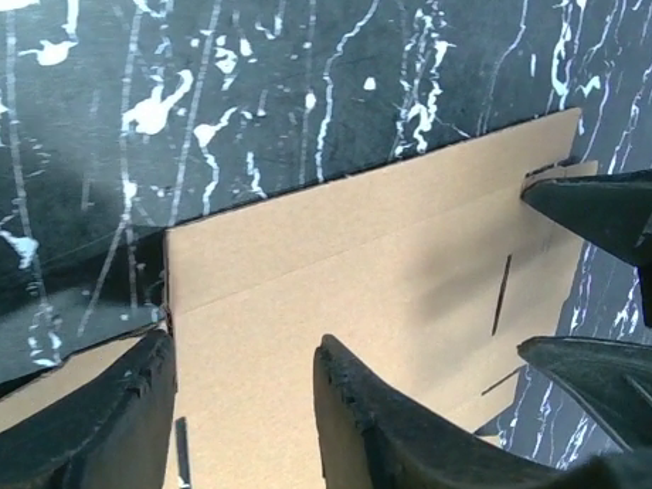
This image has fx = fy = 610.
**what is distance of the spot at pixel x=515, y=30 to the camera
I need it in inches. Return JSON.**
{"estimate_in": 10.1}

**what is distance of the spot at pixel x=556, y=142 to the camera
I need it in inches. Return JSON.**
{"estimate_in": 12.4}

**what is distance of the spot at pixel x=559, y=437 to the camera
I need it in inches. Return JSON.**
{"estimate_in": 19.8}

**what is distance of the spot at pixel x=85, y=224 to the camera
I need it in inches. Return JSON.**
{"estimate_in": 6.0}

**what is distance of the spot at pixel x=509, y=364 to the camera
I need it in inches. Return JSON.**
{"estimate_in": 14.9}

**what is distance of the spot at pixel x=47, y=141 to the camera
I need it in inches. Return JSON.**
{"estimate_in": 5.5}

